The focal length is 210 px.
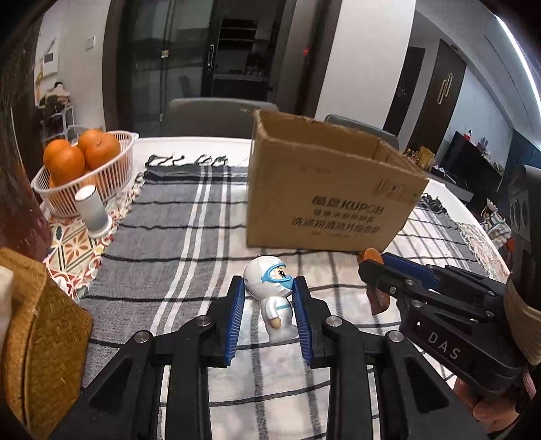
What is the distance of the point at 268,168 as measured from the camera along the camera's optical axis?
0.638 ft

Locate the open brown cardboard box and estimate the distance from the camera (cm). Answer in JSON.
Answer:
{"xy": [325, 200], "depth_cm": 22.6}

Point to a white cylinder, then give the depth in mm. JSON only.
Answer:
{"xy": [92, 210], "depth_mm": 218}

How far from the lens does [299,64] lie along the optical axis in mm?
1163

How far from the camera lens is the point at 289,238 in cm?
26.8

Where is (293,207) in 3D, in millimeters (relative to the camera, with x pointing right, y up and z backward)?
(28, 26, -231)

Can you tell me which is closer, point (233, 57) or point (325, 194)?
point (325, 194)

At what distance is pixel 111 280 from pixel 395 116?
11.546ft

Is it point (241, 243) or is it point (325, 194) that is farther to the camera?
point (241, 243)

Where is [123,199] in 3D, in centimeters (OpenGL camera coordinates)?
(-26.1, 5.5, -30.6)

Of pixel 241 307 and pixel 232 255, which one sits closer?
pixel 241 307

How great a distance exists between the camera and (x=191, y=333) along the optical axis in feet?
0.231

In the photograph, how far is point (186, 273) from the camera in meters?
0.235

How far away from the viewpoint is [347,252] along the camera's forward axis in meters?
0.305

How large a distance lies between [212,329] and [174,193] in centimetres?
31.9

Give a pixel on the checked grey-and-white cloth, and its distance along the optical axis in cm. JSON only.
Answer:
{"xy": [176, 244], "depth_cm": 26.3}

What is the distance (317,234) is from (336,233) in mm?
27

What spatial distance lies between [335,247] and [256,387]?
0.211 metres

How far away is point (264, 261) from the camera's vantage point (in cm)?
11.6

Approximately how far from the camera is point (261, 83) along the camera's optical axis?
2579 millimetres
